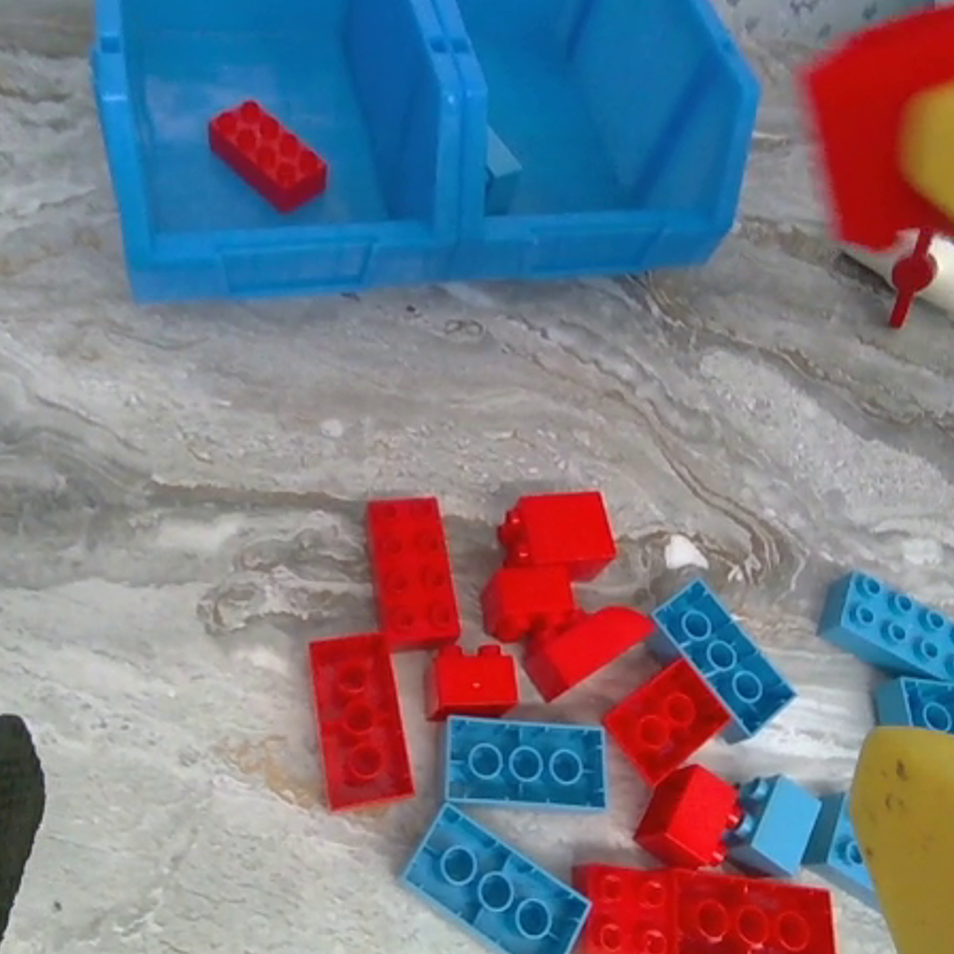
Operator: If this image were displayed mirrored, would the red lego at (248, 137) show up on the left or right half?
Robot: right
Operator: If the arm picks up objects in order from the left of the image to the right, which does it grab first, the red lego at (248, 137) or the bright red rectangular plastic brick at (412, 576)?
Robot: the red lego
